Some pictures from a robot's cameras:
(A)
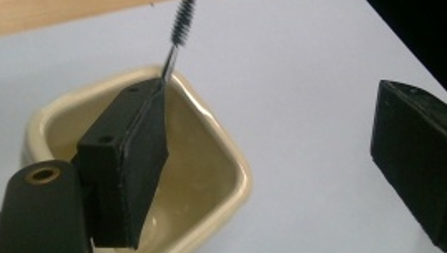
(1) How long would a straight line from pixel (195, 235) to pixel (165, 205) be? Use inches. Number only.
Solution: 3.9
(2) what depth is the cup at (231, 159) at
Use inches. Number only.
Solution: 7.0
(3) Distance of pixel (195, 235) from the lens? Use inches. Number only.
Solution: 5.9
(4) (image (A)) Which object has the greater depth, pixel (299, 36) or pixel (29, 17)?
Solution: pixel (299, 36)
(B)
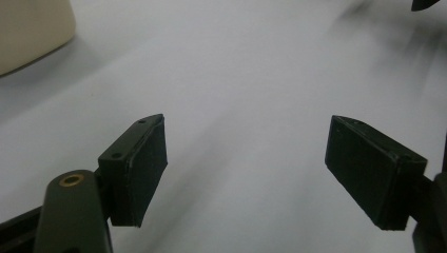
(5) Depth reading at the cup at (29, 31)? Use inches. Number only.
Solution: 5.6
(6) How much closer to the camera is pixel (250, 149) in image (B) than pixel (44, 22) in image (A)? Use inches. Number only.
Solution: 5.5
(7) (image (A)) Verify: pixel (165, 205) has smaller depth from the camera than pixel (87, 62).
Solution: yes
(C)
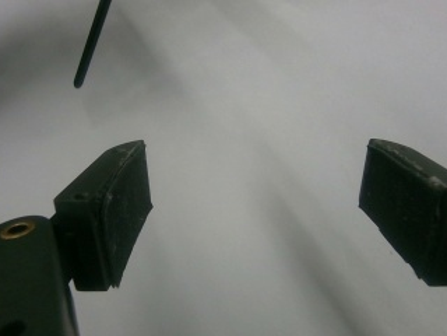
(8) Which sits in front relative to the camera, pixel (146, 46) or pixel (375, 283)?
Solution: pixel (375, 283)
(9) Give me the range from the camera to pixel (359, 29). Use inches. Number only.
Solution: 8.5
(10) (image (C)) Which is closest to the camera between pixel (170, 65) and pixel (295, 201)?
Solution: pixel (295, 201)
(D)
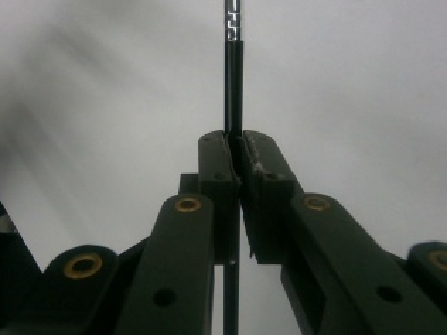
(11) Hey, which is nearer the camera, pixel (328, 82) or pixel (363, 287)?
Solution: pixel (363, 287)
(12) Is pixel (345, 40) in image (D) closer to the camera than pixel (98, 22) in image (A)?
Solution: yes
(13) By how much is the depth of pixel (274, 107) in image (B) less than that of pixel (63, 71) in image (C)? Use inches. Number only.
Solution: 3.0
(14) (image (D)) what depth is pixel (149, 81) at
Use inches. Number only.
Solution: 8.6
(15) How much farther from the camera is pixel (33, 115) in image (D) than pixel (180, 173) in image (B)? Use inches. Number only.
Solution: 5.2
